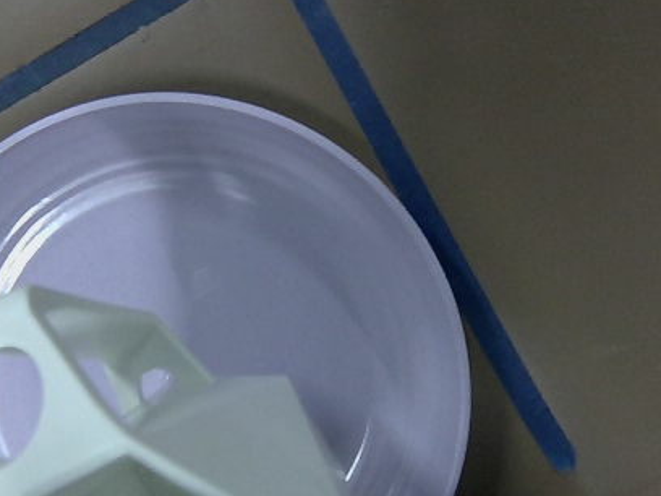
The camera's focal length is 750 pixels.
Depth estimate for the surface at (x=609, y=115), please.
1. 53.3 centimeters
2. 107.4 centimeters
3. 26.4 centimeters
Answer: 3
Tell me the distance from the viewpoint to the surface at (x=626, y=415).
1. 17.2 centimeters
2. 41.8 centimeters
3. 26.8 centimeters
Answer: 3
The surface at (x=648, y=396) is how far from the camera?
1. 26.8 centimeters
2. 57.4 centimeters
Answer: 1
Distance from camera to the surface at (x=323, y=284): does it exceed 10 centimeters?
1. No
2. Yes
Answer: 2
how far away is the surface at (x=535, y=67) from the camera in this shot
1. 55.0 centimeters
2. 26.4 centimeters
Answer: 2
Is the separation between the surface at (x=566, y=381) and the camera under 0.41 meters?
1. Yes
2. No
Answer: 1
